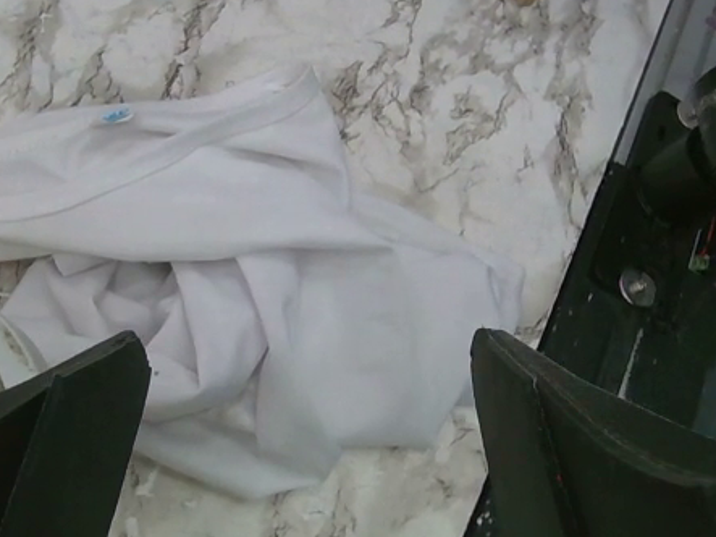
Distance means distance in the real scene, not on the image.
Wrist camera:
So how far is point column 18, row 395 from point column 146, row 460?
26.6 centimetres.
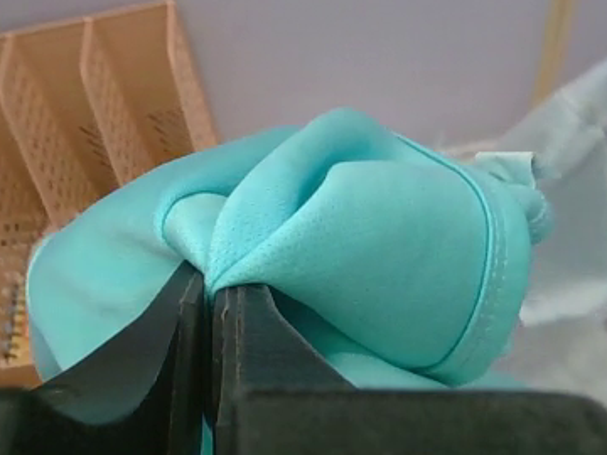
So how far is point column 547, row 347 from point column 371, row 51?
34.2 centimetres.
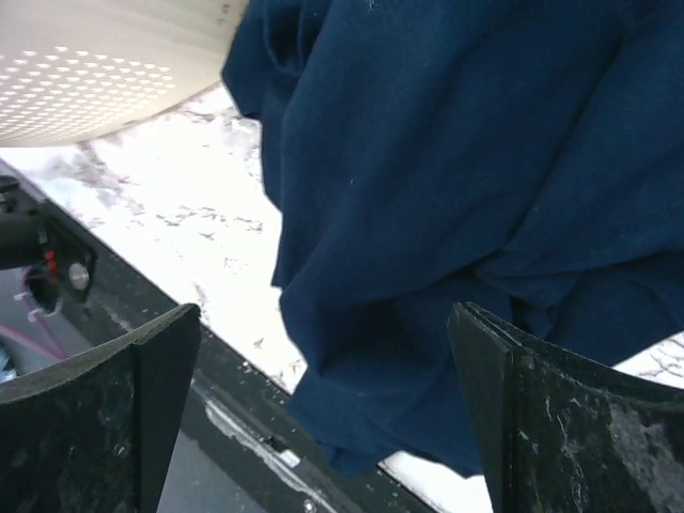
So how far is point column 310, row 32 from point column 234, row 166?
16.7 centimetres.
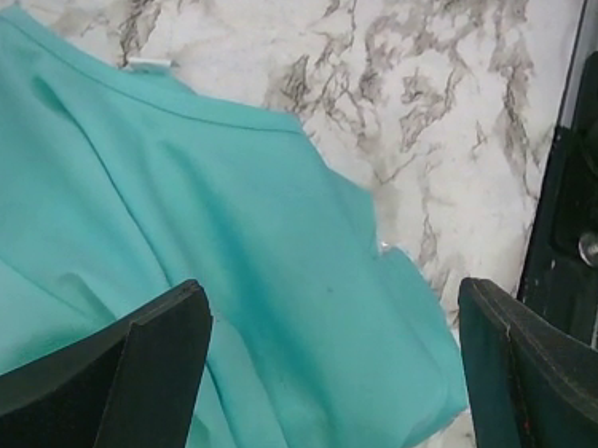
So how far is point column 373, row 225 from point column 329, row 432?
14.5 centimetres.
